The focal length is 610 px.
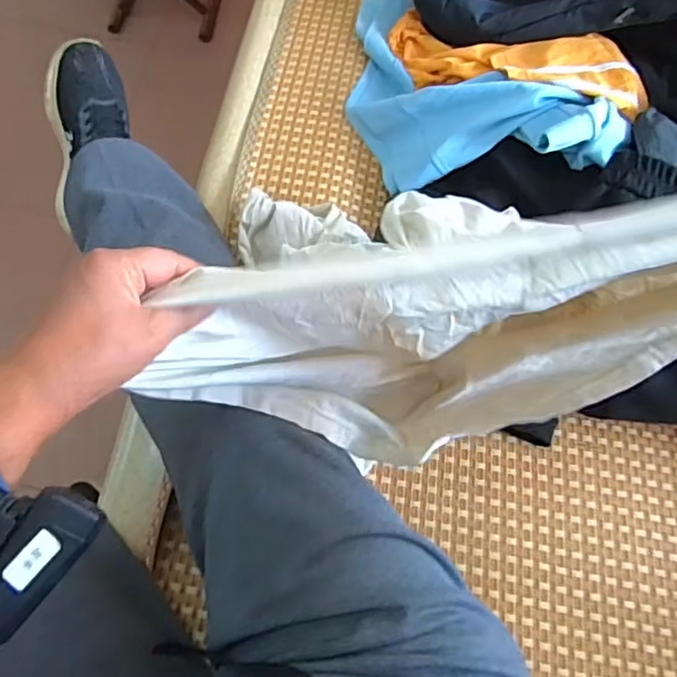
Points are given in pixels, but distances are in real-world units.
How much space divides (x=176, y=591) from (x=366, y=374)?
27.1cm

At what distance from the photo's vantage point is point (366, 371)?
49.4cm

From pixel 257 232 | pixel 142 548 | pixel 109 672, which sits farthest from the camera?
pixel 257 232

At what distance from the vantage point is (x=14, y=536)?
300 mm

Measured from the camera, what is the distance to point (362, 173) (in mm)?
745

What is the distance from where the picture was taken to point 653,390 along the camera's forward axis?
0.617 meters

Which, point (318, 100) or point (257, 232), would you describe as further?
point (318, 100)

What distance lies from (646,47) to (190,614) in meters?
0.805

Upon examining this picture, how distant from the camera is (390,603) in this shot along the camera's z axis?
463mm

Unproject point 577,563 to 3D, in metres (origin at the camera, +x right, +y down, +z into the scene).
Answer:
(0.224, 0.202, 0.621)

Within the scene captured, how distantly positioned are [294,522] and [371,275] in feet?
0.660

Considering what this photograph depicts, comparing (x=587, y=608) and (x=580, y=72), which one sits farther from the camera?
(x=580, y=72)

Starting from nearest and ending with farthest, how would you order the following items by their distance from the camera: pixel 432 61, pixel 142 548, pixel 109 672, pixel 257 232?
pixel 109 672 < pixel 142 548 < pixel 257 232 < pixel 432 61

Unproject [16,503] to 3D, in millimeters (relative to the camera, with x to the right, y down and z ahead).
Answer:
(-154, 75, 306)

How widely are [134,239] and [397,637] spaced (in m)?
0.436

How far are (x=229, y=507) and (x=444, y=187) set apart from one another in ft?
1.425

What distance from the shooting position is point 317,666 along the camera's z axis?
44.2 centimetres

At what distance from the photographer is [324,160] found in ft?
2.411

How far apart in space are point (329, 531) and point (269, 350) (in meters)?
0.136

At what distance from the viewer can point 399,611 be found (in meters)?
0.461

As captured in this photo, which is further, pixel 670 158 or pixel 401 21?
pixel 401 21

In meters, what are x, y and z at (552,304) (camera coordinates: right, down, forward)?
(0.136, -0.025, 0.392)

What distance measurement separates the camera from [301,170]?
731 mm
